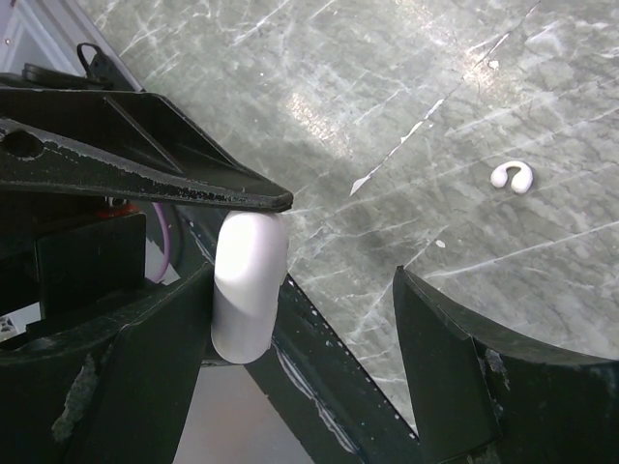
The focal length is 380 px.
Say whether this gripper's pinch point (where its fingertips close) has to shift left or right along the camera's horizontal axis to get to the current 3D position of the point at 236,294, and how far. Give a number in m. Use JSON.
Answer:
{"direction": "left", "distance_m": 0.024}

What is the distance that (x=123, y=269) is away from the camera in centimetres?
18.6

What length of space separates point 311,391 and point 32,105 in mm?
345

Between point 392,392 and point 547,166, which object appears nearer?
point 547,166

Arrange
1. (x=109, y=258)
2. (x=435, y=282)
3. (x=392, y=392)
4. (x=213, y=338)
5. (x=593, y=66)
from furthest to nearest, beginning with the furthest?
(x=392, y=392) > (x=435, y=282) > (x=593, y=66) > (x=109, y=258) > (x=213, y=338)

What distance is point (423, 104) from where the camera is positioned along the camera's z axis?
308 mm

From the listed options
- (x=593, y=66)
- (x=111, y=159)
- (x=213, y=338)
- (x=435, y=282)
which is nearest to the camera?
(x=111, y=159)

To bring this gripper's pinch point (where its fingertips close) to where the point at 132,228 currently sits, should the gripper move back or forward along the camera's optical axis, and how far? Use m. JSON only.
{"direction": "forward", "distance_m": 0.033}

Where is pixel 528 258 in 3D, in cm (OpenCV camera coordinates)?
(16.1, 2.2, 28.7)

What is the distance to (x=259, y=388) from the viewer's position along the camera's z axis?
0.415m

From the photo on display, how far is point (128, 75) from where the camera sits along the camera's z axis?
45.3 cm

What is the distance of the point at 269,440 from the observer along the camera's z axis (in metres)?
0.420

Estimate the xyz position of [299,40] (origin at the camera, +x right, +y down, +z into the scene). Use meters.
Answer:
(-0.016, -0.176, 0.351)

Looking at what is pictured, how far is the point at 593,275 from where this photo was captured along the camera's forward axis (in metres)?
0.269

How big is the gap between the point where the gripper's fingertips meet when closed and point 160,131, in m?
0.084

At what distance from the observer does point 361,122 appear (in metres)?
0.333

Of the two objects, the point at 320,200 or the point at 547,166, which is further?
the point at 320,200

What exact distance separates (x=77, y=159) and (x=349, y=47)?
0.277 meters

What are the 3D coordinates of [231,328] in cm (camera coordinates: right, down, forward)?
(-3.3, 3.8, 14.8)

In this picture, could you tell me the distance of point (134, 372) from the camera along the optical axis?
0.280 feet

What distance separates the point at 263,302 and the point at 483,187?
22.1 cm

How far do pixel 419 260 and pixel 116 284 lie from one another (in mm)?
232

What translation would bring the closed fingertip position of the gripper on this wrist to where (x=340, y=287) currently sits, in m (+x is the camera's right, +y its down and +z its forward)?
(0.028, 0.036, 0.212)

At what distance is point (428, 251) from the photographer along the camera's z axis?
320 mm

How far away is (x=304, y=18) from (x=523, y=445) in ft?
1.208

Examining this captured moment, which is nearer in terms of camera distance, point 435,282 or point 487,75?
point 487,75

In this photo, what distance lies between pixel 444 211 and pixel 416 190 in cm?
2.8
